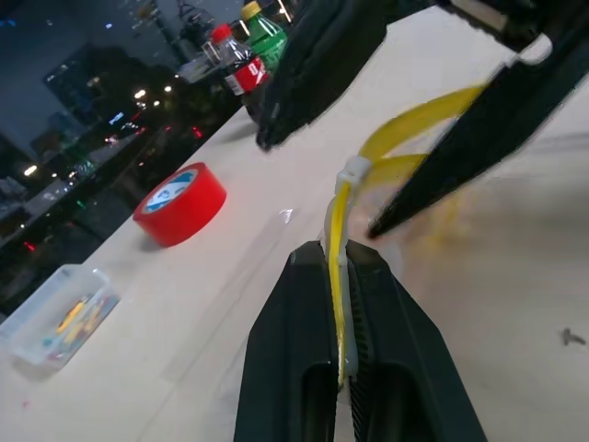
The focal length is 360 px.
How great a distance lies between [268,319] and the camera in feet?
0.232

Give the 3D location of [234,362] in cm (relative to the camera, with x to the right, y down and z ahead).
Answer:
(-3.6, 8.1, 21.6)

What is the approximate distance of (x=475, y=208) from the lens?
8.20 inches

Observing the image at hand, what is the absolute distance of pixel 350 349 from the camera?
6.8cm

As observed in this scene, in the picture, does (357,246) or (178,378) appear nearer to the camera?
(357,246)

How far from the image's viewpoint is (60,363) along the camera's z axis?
0.325 m

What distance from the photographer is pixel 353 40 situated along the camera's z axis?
100 millimetres

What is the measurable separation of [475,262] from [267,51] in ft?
1.465

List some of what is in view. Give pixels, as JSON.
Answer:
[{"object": "clear plastic bag", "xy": [267, 249]}]

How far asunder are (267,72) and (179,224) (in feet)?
0.850

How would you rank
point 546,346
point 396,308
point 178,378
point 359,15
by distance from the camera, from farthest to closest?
point 178,378, point 546,346, point 359,15, point 396,308

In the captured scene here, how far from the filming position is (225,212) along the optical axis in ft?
1.311

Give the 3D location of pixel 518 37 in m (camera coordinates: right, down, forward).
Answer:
(0.066, -0.056, 0.107)

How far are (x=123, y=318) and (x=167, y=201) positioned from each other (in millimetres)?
140

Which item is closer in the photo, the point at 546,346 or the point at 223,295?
the point at 546,346

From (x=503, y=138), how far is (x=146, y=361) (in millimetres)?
264

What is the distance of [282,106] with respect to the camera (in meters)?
0.102

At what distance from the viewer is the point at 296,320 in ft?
0.215
